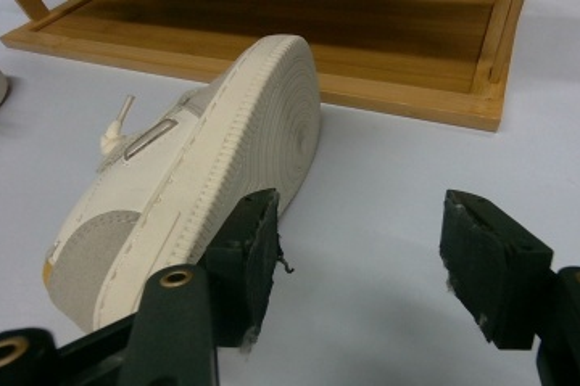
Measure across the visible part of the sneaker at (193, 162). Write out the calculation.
Real span ≈ 14.3 cm
Endpoints: (45, 263), (317, 79)
Span in the image = √((317 - 45)² + (263 - 79)²) = 328 px
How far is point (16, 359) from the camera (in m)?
0.051
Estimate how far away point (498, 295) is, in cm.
7.2
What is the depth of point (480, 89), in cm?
21.6
